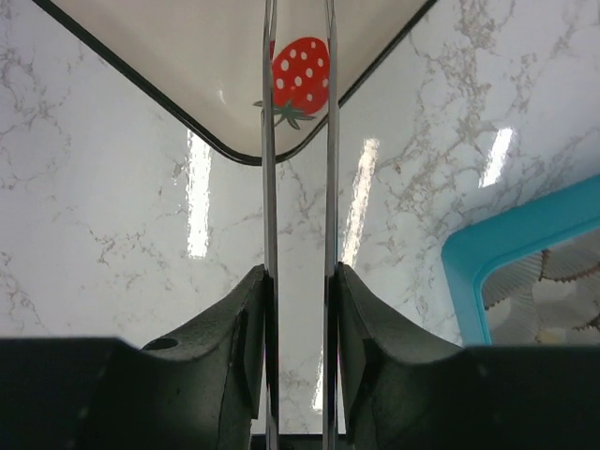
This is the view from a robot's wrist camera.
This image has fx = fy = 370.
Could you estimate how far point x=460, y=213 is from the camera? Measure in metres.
0.312
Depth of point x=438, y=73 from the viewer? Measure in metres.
0.266
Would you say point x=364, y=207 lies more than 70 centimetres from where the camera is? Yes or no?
no
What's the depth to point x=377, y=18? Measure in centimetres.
24.2
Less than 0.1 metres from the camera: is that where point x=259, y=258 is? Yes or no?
no
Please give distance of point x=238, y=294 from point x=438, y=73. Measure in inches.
9.3
